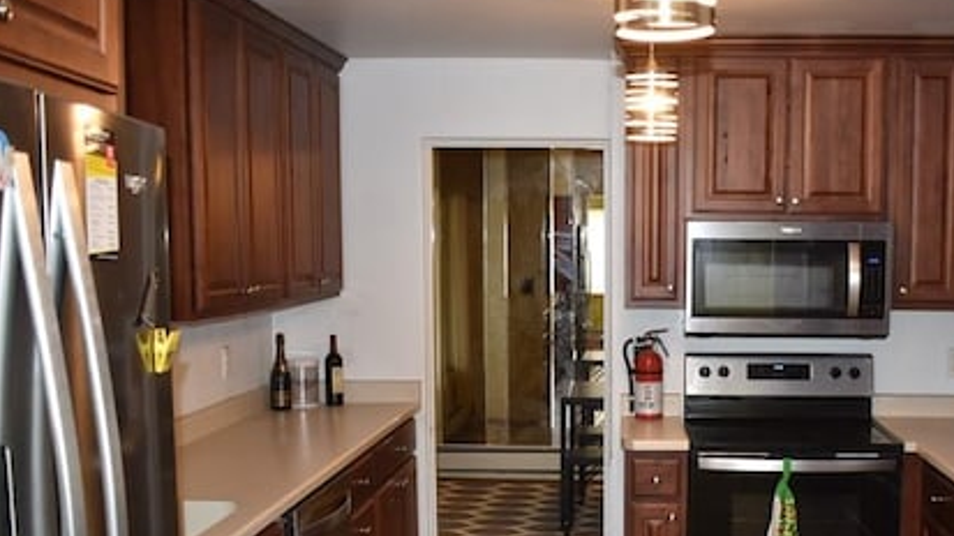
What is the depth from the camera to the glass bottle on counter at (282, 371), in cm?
470.3
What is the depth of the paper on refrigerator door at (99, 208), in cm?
158.7
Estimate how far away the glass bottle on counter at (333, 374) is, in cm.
486.1
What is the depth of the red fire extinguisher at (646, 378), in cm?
453.1
